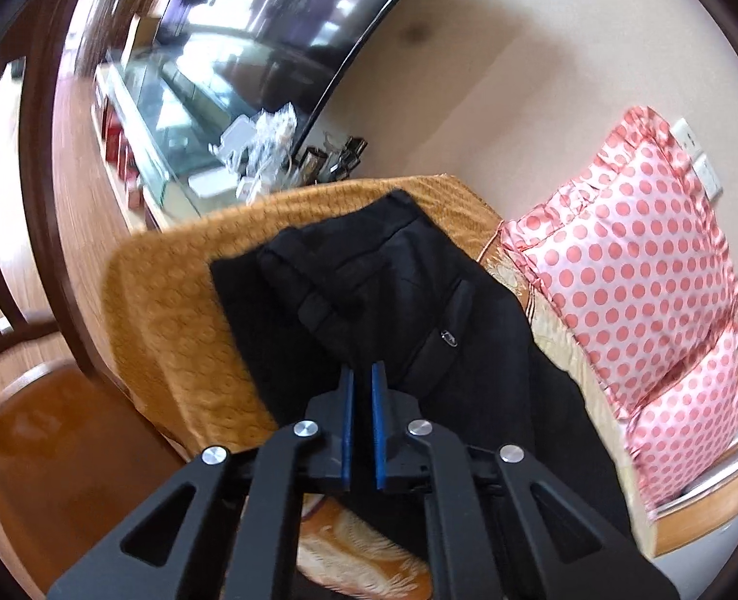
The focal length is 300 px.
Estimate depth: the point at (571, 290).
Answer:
about 0.418 m
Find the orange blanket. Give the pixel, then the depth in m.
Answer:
(171, 321), 0.120 m
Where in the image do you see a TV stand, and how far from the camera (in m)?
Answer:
(171, 127), 0.600 m
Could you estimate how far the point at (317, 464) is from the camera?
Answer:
about 0.068 m
